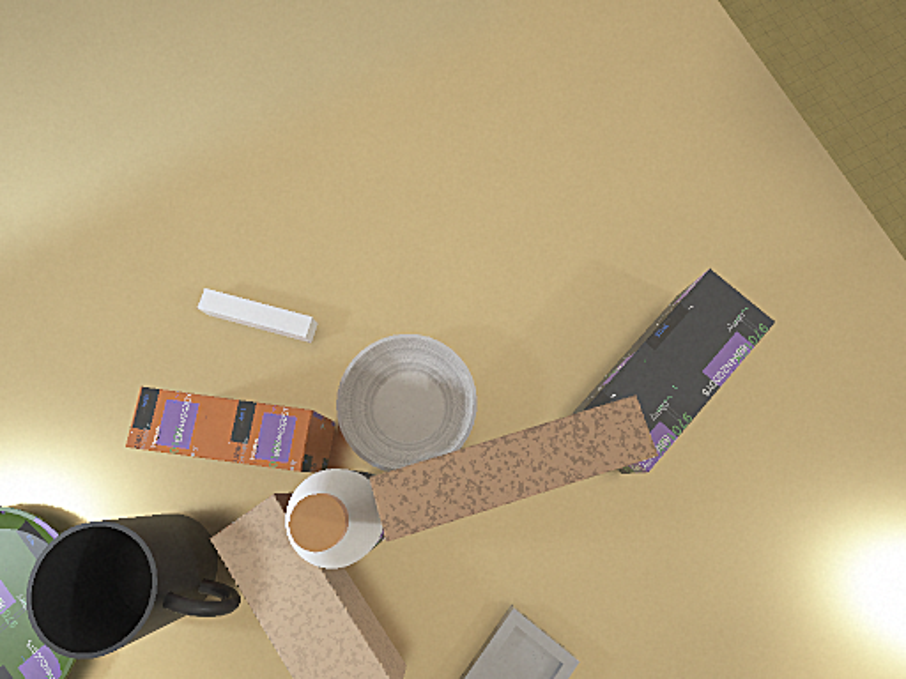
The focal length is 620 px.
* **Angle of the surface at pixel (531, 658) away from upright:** 90 degrees
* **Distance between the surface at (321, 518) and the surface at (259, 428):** 4.3 in
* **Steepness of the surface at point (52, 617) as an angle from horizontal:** 90 degrees
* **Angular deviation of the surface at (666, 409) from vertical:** 90 degrees
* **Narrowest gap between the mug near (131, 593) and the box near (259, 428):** 1.8 in
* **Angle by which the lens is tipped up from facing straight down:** 13 degrees
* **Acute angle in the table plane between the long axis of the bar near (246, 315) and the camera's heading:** 75 degrees
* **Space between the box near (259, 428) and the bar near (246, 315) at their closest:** 2.4 in
